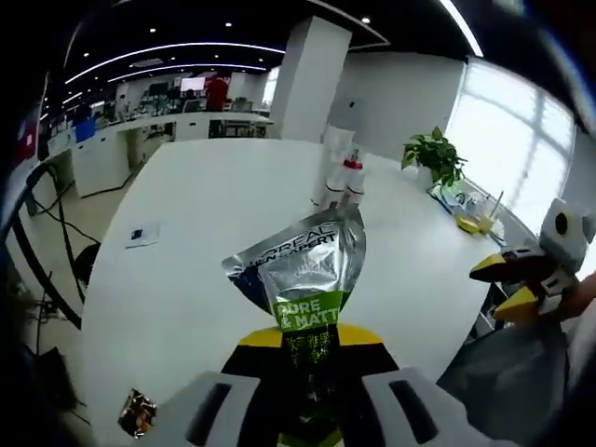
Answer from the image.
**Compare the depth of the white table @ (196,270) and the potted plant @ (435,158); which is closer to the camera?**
white table

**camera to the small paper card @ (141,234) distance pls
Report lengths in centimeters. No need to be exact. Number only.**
25

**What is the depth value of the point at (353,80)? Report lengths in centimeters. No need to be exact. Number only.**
262

